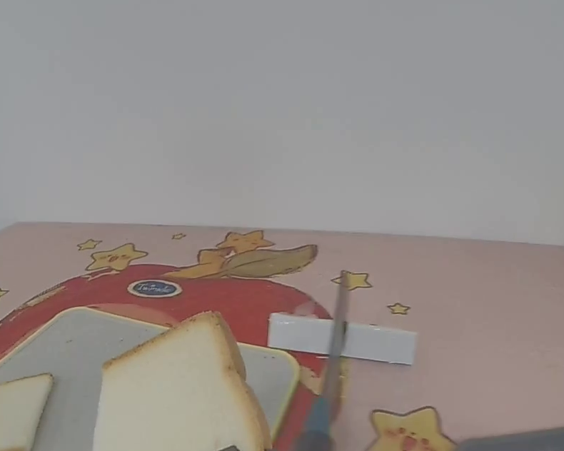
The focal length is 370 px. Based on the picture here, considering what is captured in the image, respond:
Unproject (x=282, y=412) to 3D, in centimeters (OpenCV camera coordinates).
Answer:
(0.2, 12.4, 22.8)

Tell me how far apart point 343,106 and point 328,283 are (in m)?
0.222

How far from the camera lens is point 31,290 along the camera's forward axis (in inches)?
15.54

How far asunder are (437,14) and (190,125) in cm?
34.5

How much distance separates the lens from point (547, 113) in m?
0.402

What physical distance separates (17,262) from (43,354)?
263mm

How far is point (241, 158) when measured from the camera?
506mm

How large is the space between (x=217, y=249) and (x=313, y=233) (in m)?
0.133

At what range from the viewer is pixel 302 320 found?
289 millimetres

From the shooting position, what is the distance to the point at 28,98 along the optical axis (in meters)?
0.537

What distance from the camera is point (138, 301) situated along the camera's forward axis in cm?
36.8

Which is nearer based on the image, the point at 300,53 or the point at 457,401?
the point at 457,401

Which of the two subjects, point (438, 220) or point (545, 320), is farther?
point (438, 220)

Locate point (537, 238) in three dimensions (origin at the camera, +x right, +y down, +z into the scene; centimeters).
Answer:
(35.0, 1.1, 45.5)

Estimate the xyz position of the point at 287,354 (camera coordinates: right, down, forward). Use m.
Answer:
(0.005, 0.101, 0.281)

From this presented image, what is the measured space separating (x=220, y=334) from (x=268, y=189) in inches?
16.37

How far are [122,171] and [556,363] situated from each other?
596 mm

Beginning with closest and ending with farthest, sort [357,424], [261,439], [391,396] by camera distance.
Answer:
[261,439], [357,424], [391,396]

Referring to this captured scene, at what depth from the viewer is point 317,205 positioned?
20.03 inches

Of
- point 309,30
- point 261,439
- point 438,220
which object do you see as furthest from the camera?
point 438,220

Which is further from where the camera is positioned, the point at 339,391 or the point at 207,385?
the point at 339,391

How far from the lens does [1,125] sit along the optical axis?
56.7 centimetres

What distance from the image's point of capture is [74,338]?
307 millimetres
